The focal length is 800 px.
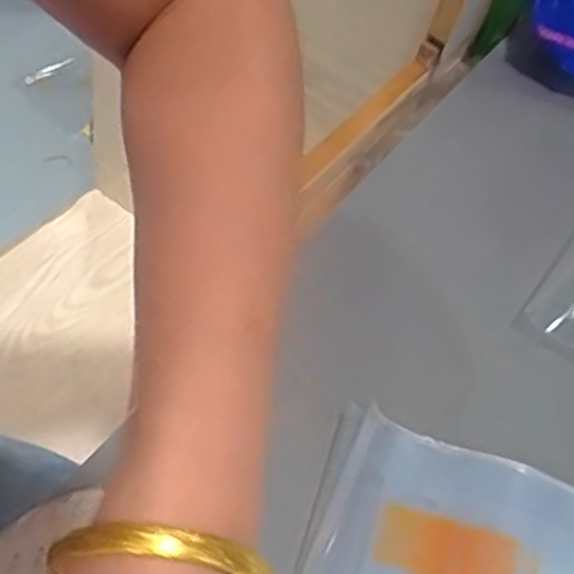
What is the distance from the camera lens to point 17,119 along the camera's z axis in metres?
1.48

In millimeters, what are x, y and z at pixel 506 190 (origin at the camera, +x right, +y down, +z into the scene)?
(155, -69, 584)

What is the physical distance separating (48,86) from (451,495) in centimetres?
133.0

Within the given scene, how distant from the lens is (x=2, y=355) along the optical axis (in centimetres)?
76.2

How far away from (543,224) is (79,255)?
20.09 inches

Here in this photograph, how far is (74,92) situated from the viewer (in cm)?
142.1

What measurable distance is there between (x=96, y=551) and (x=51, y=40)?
1.44 metres

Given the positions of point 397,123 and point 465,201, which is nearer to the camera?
point 397,123

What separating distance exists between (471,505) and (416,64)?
1.014 ft

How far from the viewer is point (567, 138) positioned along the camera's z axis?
1.751 ft

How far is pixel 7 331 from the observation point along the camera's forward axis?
784mm

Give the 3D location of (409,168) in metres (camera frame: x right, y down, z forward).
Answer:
(0.092, -0.090, 0.618)

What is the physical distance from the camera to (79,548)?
18.7cm

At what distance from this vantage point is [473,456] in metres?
0.34

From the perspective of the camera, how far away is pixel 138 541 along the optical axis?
18.4 centimetres

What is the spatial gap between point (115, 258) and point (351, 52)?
0.38 meters

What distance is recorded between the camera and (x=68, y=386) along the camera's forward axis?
0.75 m

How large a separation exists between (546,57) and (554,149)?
59 mm

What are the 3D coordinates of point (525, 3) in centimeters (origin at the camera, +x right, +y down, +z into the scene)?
(16.4, -19.6, 56.8)

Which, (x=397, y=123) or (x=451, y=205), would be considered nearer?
(x=397, y=123)
